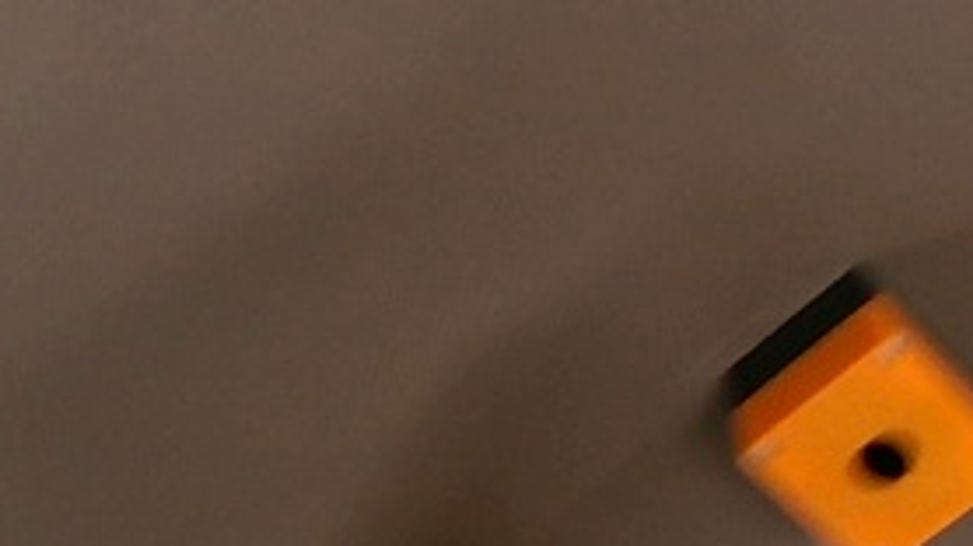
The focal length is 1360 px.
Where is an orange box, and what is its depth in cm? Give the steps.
Location: (859, 428)
Edge pixels: (775, 338), (946, 523)
Span in the image = sqrt((946 - 775)^2 + (523 - 338)^2) = 252 px
Real span: about 9.6 cm
Depth = focal length * real span / span in the image = 1360 * 9.6 / 252 = 51.8 cm
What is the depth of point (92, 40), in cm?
50.4
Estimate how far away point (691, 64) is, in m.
0.504
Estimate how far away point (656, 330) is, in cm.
55.0
